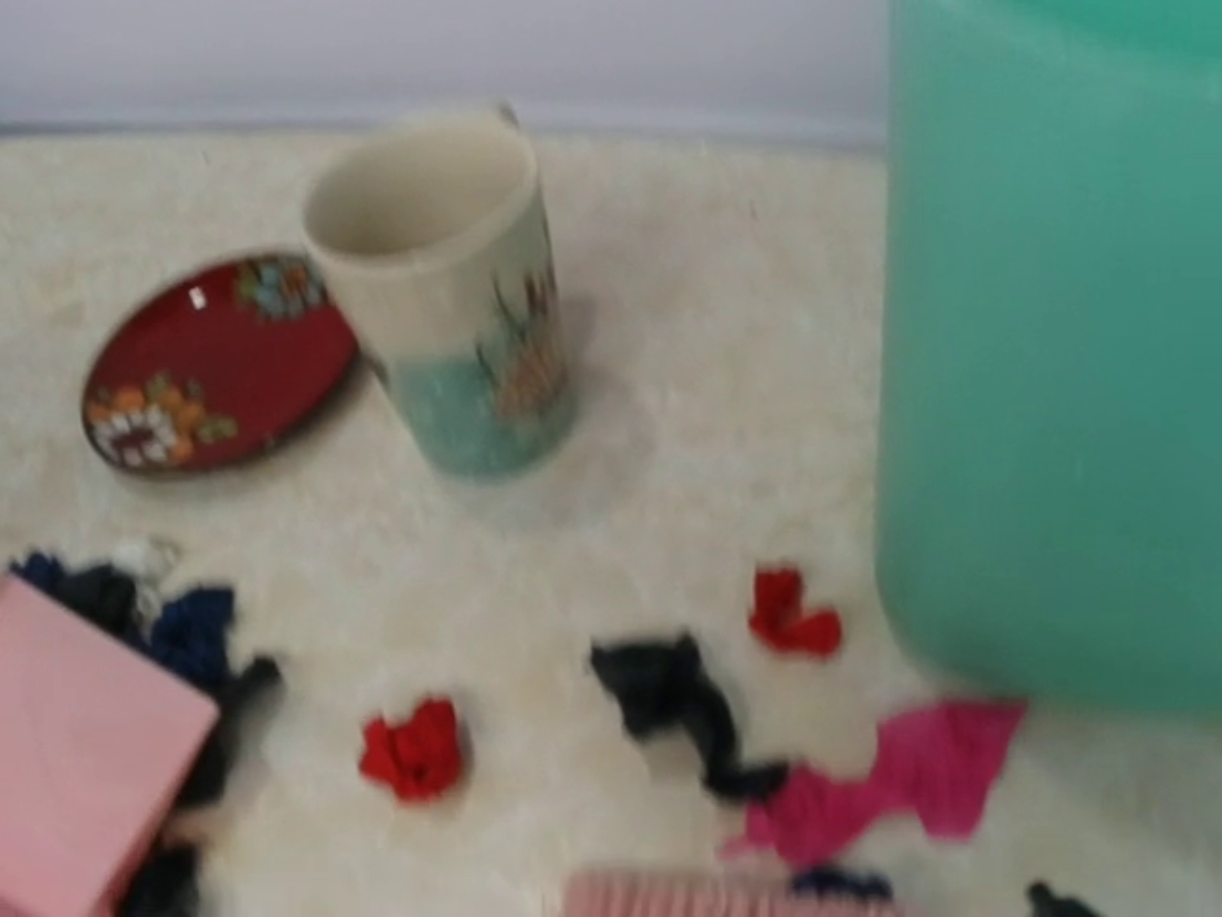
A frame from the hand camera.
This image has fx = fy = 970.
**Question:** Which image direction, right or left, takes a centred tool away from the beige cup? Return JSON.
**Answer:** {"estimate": "right"}

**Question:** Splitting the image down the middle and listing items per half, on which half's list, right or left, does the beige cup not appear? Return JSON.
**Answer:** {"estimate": "right"}

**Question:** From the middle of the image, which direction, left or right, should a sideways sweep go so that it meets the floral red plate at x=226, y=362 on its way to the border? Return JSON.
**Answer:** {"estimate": "left"}

